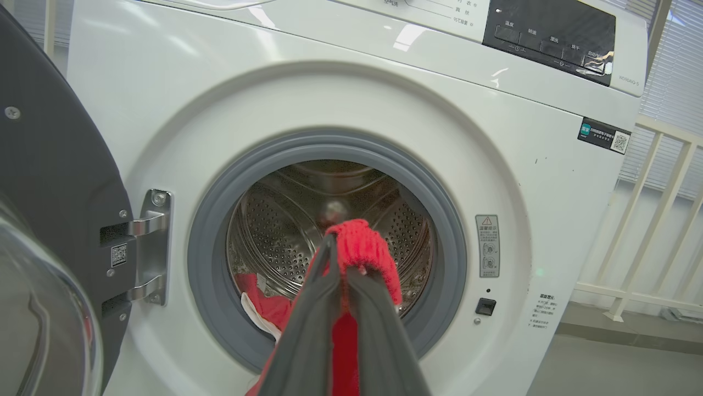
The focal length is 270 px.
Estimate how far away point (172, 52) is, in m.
0.245
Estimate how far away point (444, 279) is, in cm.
31.7
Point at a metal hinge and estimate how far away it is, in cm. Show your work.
Pixel: (150, 227)
Opposite edges: (144, 299), (151, 189)
Size in the image = sqrt((151 - 144)^2 + (299 - 189)^2) = 110 px
Actual size ≈ 11.5 cm
Depth = focal length * actual size / size in the image = 270 * 11.5 / 110 = 28.2 cm
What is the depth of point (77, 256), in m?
0.200
